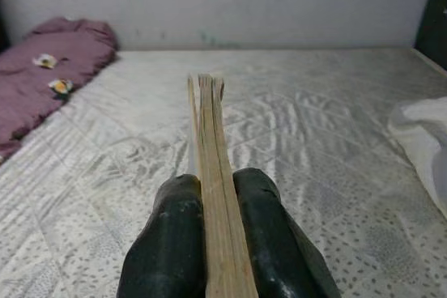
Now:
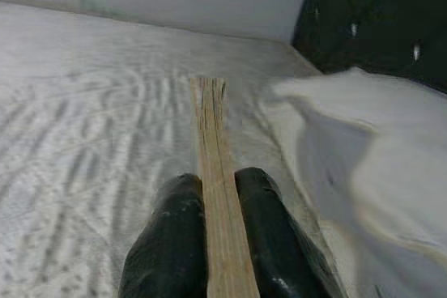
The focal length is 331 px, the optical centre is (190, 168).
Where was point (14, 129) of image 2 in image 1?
[184, 163]
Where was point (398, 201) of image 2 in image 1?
out of view
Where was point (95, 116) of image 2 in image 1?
[240, 147]
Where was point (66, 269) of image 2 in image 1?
hidden
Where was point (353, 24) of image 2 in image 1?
out of view
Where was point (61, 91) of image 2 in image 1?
hidden
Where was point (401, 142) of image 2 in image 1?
out of view
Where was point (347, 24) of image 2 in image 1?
out of view
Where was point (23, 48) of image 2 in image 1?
[170, 91]
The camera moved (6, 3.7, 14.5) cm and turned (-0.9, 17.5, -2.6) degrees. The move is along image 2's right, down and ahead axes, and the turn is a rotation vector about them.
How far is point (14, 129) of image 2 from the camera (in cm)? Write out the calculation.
In image 1: (184, 163)
Lens distortion: small
Without the rotation = (184, 163) rotated by (0.9, -17.5, 2.6) degrees = (79, 155)
Shift in x = 79 - 14 = 65 px
Pixels from centre = 79 - 190 = -111 px
Depth = (focal length × move right - pixels from centre × move ahead) / shift = (331 × 6 - (-111) × 14.5) / 65 = (1986 - (-1609.5)) / 65 = 3595.5 / 65 = 55.3 cm
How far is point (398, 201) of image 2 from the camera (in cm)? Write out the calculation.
In image 1: out of view, so can't triangulate
Depth by eye ≈ 33.2 cm
